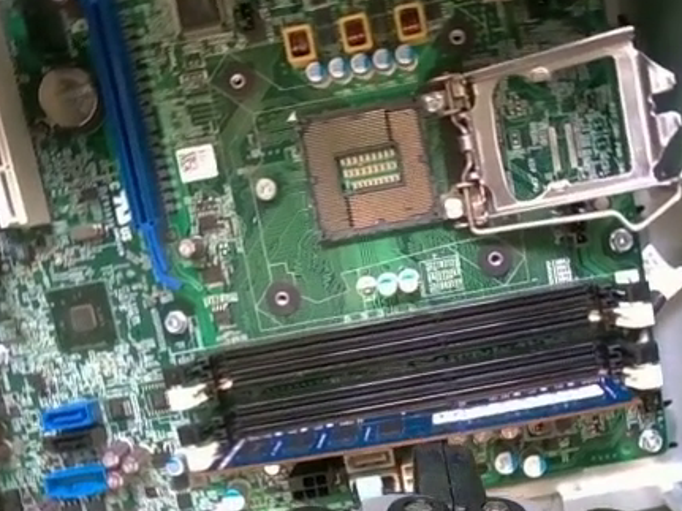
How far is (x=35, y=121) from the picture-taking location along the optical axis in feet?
0.738

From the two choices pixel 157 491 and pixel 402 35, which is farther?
pixel 157 491

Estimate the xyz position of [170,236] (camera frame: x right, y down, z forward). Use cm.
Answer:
(-5.9, -0.6, 22.3)

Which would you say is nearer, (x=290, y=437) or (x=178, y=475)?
(x=290, y=437)

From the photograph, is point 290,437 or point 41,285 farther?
point 41,285

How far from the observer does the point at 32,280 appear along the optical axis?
23.1cm

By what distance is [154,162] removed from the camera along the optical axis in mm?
222

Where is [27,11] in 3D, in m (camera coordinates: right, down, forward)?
(-0.102, -0.080, 0.219)

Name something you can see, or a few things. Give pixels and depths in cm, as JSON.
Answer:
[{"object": "ram", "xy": [429, 426], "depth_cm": 19.1}, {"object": "open CPU socket", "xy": [367, 173], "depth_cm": 21.4}]

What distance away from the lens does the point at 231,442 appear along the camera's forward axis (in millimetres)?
214

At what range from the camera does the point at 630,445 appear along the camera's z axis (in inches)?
8.28

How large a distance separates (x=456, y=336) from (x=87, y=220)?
0.441ft

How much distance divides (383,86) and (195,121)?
2.56 inches

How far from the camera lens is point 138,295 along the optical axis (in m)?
0.227

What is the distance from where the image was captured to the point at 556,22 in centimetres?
20.4

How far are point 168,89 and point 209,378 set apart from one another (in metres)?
0.099

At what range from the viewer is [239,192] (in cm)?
22.1

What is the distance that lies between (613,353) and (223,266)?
135mm
